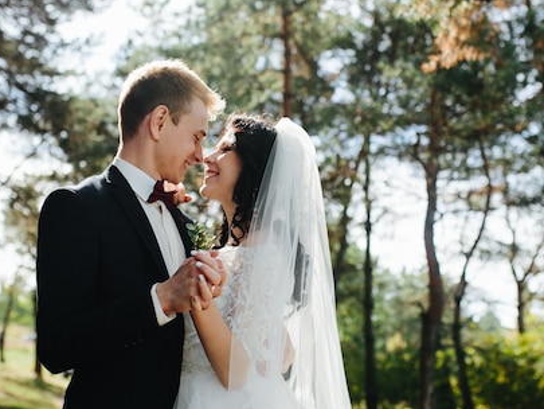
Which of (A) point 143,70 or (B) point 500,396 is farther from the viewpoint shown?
(B) point 500,396

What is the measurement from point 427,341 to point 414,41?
6184 millimetres

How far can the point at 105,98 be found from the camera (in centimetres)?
1509

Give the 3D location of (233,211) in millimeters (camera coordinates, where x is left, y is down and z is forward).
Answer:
(206, 39, 3262)

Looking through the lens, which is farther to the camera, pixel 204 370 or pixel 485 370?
pixel 485 370

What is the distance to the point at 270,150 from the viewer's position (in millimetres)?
3236

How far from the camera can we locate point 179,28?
13.6 metres

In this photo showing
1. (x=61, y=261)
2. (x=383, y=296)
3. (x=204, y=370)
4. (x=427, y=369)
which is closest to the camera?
(x=61, y=261)

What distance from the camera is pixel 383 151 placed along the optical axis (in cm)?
1472

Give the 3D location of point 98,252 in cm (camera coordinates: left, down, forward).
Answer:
(65, 18, 233)

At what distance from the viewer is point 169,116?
2649mm

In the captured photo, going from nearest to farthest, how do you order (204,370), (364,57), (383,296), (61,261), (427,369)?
(61,261) < (204,370) < (427,369) < (364,57) < (383,296)

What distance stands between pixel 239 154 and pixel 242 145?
0.15 ft

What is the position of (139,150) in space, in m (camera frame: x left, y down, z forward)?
(0.58, -0.24, 2.68)

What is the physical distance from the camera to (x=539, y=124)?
12.4 meters

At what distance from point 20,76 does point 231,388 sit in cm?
1362

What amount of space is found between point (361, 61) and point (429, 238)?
4667mm

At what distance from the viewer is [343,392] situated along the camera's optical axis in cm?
306

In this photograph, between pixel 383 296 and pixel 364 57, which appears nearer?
pixel 364 57

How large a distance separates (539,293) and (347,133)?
12.8 m

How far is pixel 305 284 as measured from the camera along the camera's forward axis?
10.00ft

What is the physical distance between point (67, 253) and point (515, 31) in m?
10.9

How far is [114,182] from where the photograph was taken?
8.45ft
